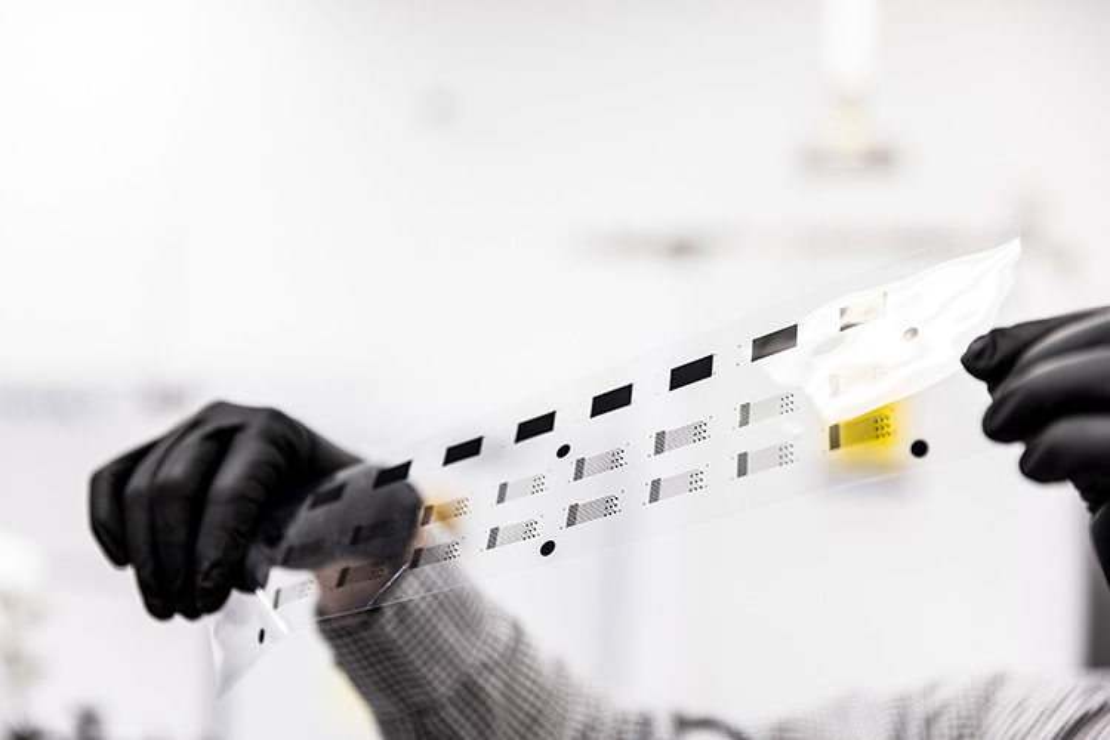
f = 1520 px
Q: how far away is the transparent plastic film from the camera in this shot
(Unit: cm)
A: Roughly 62.6 cm
Q: The black glove seen at (202, 500) is less than 30 cm from camera, true? Return a boolean.
A: False
Q: How far from the camera would you say the point at (944, 289) is? (Unit: cm)
A: Roughly 57.9 cm
Q: What distance separates the point at (1057, 344) from the camera? (Unit: cm)
A: Roughly 56.9 cm
Q: distance camera the point at (424, 532)
(Unit: cm)
A: Roughly 65.3 cm
Q: What's the depth to the point at (1007, 407)? (Unit: cm)
A: Roughly 56.6 cm
